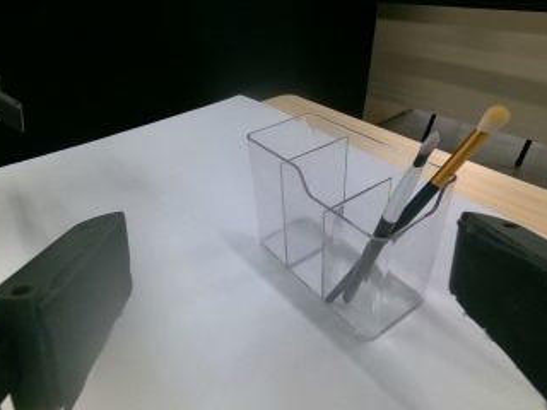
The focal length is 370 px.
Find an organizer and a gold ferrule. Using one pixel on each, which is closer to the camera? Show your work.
Organizer: pixel (327, 171), depth ≈ 26.5 cm
Gold ferrule: pixel (476, 139), depth ≈ 18.6 cm
Comparison: 18.6 < 26.5
Answer: gold ferrule
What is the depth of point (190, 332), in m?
0.25
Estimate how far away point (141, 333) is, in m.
0.25
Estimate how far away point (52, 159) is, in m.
0.50
